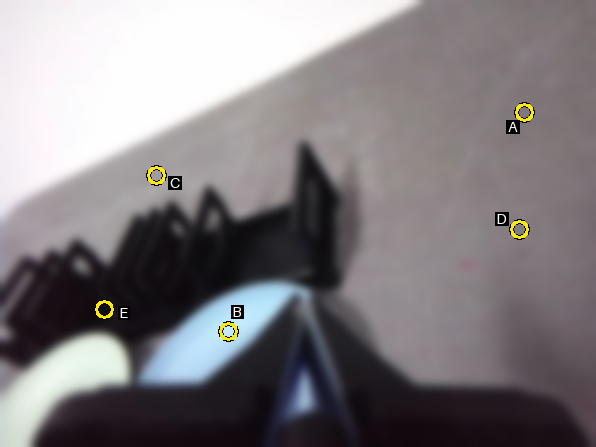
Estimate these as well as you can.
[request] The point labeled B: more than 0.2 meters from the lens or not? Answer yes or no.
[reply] yes
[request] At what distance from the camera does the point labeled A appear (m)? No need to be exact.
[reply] 0.39 meters
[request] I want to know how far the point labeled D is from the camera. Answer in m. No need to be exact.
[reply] 0.31 meters
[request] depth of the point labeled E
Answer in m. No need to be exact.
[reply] 0.49 meters
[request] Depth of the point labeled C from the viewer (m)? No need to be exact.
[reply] 0.71 meters
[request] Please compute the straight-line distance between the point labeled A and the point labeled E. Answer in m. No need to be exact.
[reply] 0.49 meters
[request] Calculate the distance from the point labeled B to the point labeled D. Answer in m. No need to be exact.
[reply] 0.25 meters
